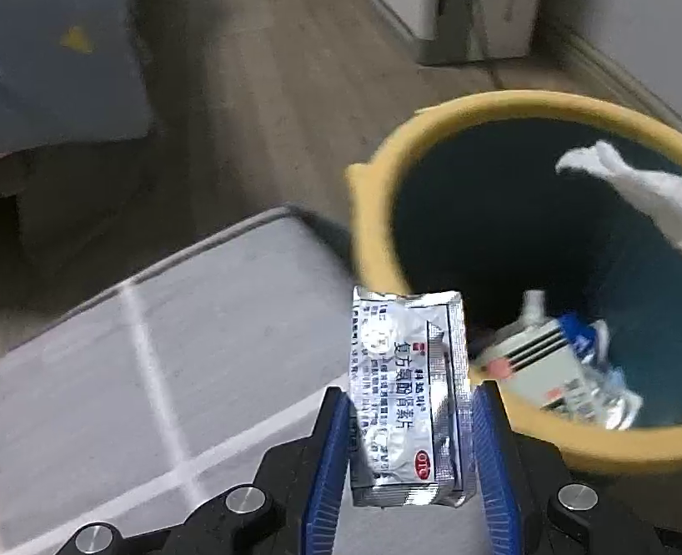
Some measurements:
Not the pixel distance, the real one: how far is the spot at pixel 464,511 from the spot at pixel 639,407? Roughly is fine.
26cm.
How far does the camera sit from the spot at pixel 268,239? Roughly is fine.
29cm.
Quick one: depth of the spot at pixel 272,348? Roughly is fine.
24cm.
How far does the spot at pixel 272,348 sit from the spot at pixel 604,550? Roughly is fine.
20cm.
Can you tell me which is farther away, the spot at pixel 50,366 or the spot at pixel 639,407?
The spot at pixel 639,407.
